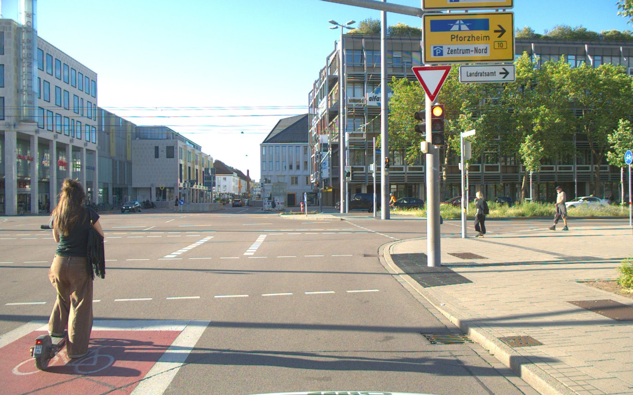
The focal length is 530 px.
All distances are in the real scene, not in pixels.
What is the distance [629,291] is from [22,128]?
222 feet

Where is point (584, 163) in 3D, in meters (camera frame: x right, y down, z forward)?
(34.37, -3.81, 69.54)

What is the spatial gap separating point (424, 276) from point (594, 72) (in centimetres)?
5962

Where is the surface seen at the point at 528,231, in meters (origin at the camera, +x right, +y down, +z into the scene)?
(8.15, 1.41, 21.02)

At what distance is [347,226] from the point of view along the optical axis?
24.1 m

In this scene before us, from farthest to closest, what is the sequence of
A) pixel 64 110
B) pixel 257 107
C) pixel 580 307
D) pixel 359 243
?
pixel 64 110
pixel 257 107
pixel 359 243
pixel 580 307

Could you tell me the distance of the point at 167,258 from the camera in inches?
495

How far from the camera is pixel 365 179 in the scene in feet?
216

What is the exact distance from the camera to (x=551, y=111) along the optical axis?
57.0 metres

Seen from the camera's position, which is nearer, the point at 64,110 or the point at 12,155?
the point at 12,155

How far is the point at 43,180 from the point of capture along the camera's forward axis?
74962 millimetres

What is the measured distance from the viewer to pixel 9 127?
2353 inches

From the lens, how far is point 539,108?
2185 inches

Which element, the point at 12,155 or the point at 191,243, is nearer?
the point at 191,243

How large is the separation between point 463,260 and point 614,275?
11.0ft

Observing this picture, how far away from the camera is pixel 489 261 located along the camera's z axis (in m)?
11.8

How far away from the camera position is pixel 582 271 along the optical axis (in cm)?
964

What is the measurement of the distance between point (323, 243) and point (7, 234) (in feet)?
42.7

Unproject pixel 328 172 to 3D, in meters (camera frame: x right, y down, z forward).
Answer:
(0.90, -2.60, 67.06)

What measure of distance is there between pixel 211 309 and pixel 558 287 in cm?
524

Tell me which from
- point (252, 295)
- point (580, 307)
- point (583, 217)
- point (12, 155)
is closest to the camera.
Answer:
point (580, 307)

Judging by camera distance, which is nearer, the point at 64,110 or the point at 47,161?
the point at 47,161

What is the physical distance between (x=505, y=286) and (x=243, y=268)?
514cm
